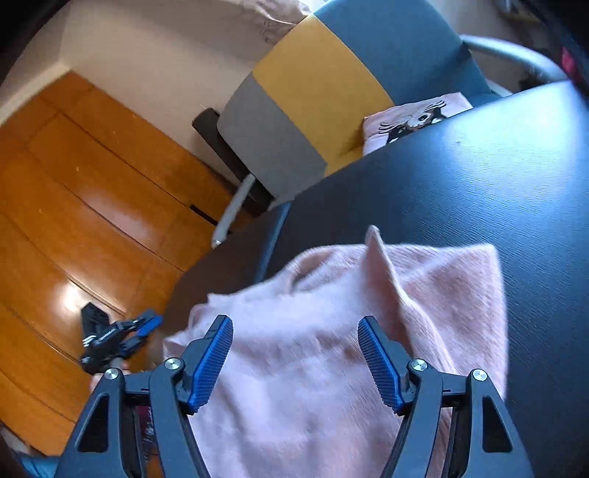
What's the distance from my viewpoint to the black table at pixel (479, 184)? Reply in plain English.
Estimated at 16.1 centimeters.

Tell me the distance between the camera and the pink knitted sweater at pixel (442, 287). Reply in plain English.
12.9 centimeters.

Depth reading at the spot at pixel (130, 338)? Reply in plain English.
It's 35.6 centimeters away.

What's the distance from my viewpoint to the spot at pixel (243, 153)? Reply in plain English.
That's 109.2 centimeters.

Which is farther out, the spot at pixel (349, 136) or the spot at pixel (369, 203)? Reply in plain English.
The spot at pixel (349, 136) is further away.

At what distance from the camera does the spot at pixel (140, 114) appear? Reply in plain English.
That's 109.7 centimeters.

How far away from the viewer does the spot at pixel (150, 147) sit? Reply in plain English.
Looks like 117.5 centimeters.

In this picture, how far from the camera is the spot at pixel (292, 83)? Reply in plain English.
Maybe 76.2 centimeters.

